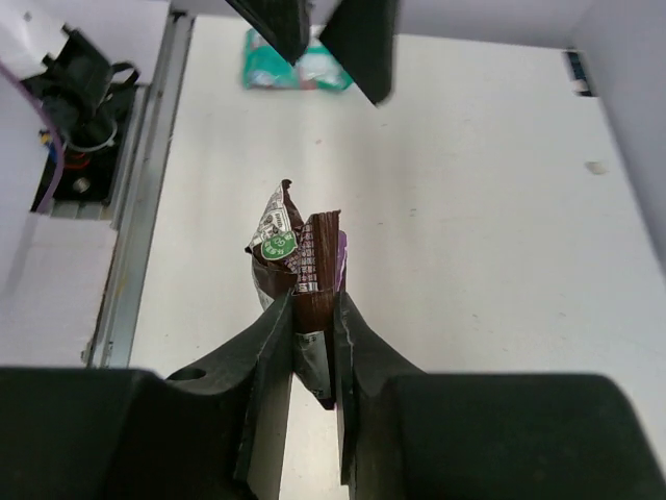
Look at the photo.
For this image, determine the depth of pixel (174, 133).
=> 58.0 cm
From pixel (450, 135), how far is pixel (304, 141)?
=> 22.8 cm
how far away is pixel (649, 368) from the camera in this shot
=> 51.2 cm
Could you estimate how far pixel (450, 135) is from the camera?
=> 63.3 cm
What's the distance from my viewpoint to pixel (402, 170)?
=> 59.6 cm
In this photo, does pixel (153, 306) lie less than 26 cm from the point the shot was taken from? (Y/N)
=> N
